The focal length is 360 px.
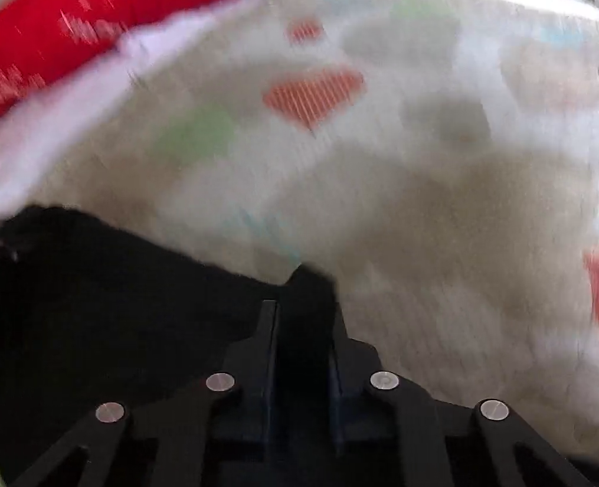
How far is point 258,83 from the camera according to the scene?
329 millimetres

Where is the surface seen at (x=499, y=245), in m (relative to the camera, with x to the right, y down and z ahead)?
(0.103, 0.002, 0.168)

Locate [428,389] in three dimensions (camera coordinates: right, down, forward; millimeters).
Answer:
(56, 64, 142)

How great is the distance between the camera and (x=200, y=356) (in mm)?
162

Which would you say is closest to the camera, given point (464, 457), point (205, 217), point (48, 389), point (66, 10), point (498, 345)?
point (464, 457)

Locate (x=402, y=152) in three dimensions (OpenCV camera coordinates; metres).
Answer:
(0.068, -0.059, 0.226)

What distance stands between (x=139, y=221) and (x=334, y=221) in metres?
0.147

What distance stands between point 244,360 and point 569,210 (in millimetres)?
187

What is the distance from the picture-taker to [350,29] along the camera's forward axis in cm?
34.5

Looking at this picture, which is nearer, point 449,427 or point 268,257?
point 449,427

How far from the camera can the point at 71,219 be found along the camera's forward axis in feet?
0.735

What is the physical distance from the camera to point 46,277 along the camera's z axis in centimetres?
20.3

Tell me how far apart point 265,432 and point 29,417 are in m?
0.190

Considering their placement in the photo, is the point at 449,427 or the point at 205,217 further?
the point at 205,217

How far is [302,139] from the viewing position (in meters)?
0.259

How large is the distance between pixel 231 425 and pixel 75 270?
19.1 cm

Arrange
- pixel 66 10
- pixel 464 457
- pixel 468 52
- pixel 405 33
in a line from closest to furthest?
pixel 464 457
pixel 468 52
pixel 405 33
pixel 66 10

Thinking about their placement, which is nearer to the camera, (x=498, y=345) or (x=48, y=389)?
(x=498, y=345)

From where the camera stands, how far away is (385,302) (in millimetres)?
172

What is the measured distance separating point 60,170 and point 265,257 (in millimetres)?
301

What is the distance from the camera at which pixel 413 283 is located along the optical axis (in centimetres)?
17.3

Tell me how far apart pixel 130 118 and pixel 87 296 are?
0.248 m

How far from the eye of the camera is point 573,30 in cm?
27.0
